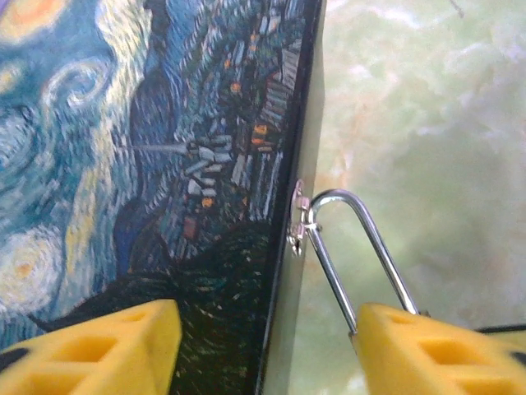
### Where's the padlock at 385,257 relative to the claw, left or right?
Right.

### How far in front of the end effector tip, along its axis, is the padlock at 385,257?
0.059 m.

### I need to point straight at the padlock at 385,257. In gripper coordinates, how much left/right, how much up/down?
0.059 m right, 0.032 m down.

